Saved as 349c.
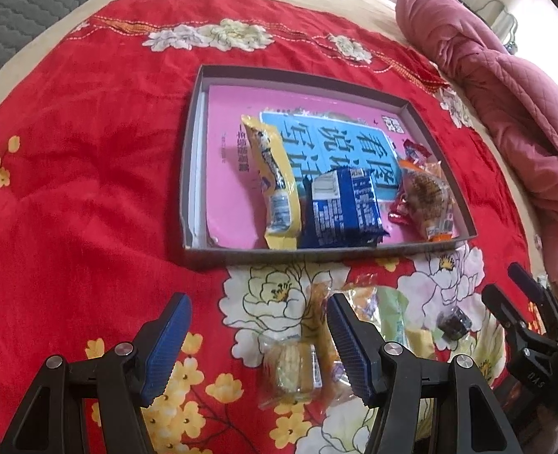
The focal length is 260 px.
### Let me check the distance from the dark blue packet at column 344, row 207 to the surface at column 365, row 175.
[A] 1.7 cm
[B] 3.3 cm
[B]

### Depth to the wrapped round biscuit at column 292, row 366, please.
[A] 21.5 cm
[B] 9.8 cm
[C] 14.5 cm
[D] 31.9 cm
[C]

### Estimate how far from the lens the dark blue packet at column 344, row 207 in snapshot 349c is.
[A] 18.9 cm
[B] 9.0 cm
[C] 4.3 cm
[A]

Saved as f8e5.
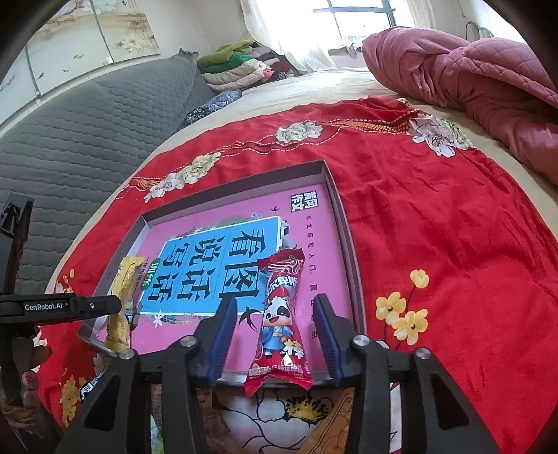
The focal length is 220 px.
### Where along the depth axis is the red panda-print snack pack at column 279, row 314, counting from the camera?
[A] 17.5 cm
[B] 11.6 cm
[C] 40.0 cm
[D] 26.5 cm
[B]

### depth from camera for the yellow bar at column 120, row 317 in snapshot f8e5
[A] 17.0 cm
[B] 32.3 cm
[A]

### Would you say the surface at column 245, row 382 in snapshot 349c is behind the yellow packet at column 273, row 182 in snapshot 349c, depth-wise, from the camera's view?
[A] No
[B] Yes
[A]

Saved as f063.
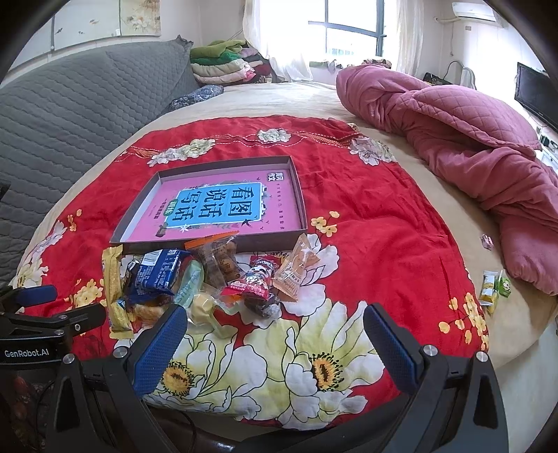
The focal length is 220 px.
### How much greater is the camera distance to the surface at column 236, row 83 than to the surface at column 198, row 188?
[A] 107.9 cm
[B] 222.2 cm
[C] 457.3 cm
[A]

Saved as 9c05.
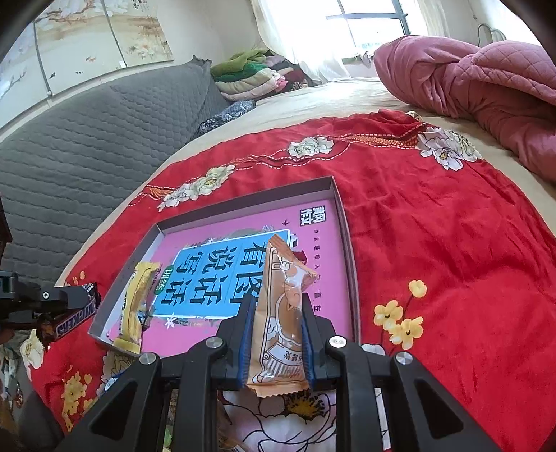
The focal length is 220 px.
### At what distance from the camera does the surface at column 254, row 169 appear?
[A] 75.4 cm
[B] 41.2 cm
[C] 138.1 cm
[B]

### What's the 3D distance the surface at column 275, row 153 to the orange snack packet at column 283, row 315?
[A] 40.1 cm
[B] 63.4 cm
[A]

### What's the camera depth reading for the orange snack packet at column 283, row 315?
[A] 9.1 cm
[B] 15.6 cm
[A]

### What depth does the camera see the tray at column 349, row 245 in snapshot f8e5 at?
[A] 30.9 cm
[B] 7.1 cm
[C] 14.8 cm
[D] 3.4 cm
[C]

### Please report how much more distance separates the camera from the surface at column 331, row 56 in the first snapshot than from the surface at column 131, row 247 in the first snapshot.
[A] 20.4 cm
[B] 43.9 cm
[A]

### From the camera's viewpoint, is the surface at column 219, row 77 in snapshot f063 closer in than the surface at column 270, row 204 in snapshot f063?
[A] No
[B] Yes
[A]

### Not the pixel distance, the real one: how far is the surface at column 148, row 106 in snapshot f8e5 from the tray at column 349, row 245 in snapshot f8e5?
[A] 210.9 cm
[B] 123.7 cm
[B]

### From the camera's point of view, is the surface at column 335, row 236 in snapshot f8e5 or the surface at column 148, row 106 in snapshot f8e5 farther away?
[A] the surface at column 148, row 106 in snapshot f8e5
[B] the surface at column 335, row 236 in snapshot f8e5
[A]

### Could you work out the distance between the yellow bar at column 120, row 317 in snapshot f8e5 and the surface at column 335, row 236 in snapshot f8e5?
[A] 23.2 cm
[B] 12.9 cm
[A]

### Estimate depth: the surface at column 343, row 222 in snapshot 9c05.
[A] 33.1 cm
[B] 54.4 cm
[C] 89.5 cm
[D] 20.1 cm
[D]

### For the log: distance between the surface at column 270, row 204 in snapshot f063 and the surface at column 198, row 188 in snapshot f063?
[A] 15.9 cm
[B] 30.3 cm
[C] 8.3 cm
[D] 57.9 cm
[A]

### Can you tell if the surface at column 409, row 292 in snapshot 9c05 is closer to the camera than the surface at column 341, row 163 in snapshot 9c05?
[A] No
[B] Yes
[B]

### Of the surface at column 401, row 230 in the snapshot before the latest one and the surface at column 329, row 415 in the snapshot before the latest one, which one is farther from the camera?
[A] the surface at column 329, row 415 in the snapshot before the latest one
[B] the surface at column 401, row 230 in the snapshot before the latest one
[B]

